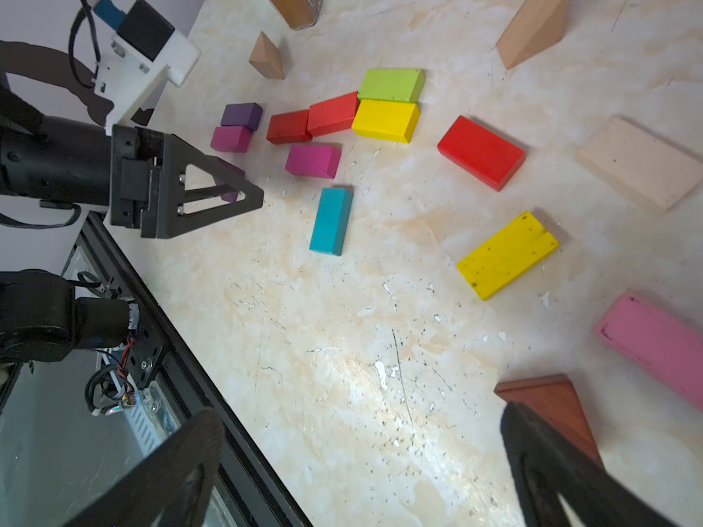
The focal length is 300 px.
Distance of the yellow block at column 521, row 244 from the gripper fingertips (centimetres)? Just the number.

16.6

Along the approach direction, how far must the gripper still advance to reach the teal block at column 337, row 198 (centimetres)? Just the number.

21.9

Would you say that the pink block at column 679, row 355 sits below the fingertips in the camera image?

no

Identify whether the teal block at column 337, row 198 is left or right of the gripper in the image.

left

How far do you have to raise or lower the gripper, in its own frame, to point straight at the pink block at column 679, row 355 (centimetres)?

down 2.9

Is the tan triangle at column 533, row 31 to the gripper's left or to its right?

right

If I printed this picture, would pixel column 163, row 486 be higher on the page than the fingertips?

no

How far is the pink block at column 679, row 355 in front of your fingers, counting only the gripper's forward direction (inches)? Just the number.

2.3

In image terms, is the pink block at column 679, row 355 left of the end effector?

no

